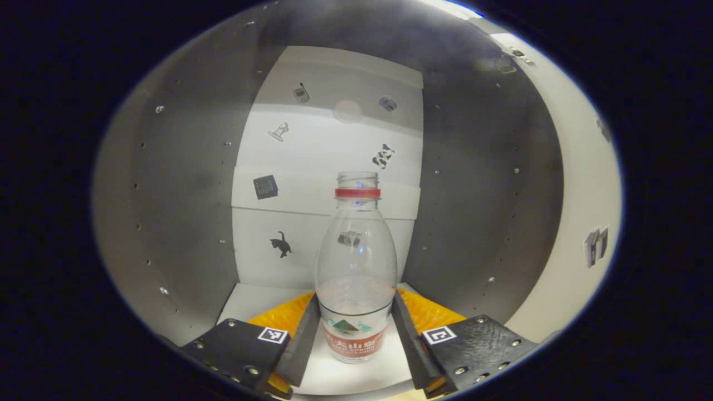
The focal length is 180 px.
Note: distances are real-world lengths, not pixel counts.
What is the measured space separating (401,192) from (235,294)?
0.400m

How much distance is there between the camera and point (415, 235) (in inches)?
14.39

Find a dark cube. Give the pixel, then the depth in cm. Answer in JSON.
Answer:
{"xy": [265, 186], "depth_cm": 28.6}

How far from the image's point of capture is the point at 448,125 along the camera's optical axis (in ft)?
0.915

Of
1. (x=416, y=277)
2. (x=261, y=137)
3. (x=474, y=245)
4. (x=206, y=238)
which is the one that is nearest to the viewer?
(x=206, y=238)

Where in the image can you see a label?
[354, 338]

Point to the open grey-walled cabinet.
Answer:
(184, 195)

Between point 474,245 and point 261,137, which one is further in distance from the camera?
point 261,137

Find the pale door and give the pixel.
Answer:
[579,184]

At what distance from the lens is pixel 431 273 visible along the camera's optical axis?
0.292 metres

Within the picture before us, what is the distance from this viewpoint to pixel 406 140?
13.93 inches

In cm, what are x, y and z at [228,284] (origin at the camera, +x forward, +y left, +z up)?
(22.7, 22.5, -16.5)

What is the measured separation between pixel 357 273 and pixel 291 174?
0.812 feet

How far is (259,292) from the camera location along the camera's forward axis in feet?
0.846

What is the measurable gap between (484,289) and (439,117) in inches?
14.28

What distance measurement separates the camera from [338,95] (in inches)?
11.97

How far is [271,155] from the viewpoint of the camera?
283 millimetres

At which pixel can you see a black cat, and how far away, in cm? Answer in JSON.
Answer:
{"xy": [280, 245], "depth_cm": 30.3}

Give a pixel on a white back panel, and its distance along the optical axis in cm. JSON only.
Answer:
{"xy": [328, 150], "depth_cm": 31.2}

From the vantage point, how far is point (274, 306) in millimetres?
229

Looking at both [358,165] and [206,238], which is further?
[358,165]

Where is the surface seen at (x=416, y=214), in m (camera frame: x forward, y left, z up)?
(0.374, -0.136, -0.028)

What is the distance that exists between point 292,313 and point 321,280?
0.036 m
